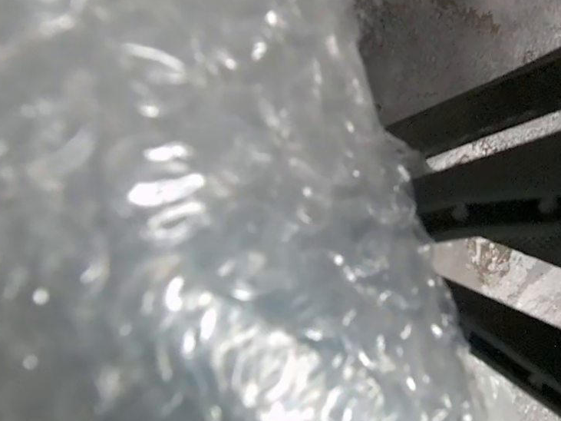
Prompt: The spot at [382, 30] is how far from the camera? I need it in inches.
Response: ~5.5 in

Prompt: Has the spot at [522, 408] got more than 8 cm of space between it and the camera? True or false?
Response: true

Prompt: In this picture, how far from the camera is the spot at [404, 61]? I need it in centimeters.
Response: ~14.4 cm

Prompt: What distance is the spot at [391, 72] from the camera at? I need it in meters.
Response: ~0.142 m

